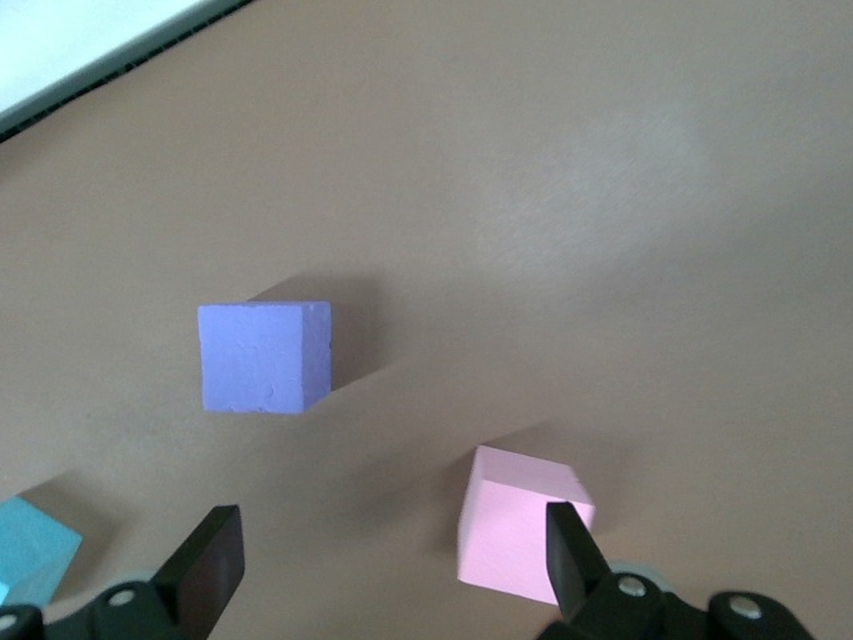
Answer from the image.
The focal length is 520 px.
If your eyes travel up the frame, which of the sky-blue cube at (x=264, y=350) or the pink block at (x=511, y=486) is the final one they meet? The sky-blue cube.
Working rightmost-first in the camera view, which should be grasped before the other, the sky-blue cube at (x=264, y=350) or the pink block at (x=511, y=486)? The pink block.
Which horizontal direction in the camera image points from the sky-blue cube at (x=264, y=350) toward the pink block at (x=511, y=486): right or left? Right.
